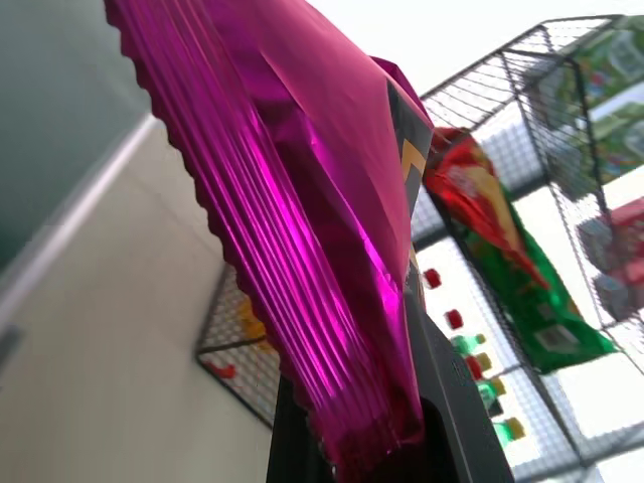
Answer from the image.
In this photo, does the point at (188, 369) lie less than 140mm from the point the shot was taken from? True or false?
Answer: false
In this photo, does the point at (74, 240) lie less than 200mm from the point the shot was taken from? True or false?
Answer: false
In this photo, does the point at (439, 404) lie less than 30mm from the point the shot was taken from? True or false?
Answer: false
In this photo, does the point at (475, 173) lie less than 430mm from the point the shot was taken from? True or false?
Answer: true
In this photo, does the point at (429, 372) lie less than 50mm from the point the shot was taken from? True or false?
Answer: false
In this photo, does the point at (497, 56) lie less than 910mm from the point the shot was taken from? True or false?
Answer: true
